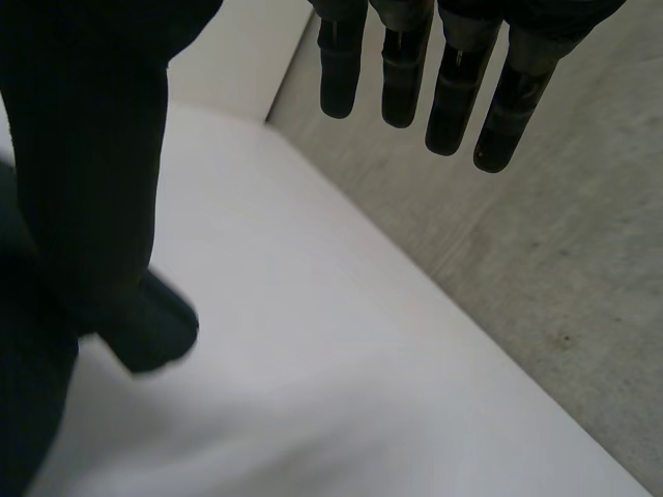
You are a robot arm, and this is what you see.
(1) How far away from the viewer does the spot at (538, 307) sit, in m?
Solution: 0.585
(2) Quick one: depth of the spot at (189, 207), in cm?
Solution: 51.8
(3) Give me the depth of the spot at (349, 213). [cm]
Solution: 76.8
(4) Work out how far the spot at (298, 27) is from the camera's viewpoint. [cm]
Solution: 88.9
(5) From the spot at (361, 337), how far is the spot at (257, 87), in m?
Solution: 0.681
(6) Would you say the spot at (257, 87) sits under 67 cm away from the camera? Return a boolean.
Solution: False
